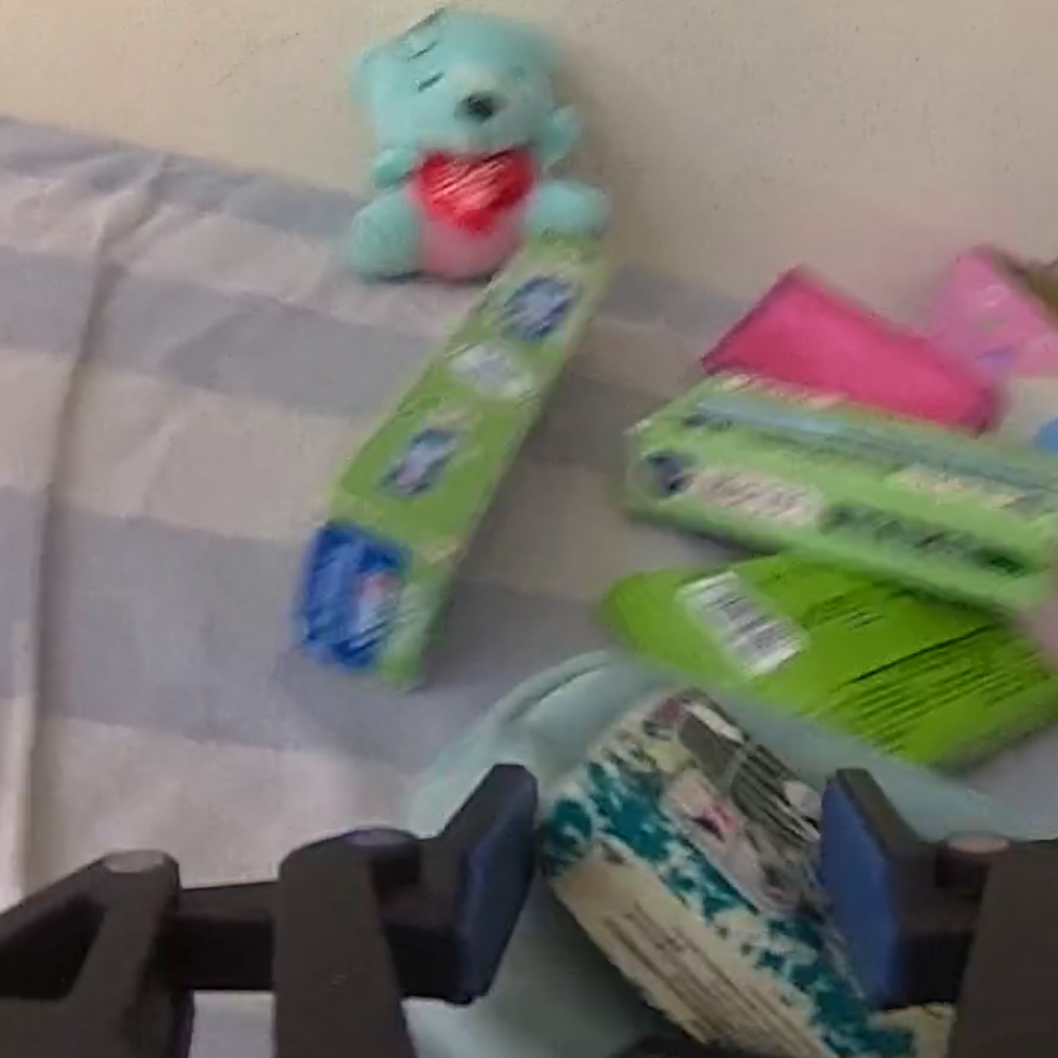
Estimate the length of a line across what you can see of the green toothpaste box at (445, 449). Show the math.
Actual span ≈ 3.0 cm
Endpoints: (384, 420), (505, 478)
Span in pixels = √((505 − 384)² + (478 − 420)²) = 134 px
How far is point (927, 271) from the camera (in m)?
0.542
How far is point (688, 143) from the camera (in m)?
0.469
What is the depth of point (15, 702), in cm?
18.7
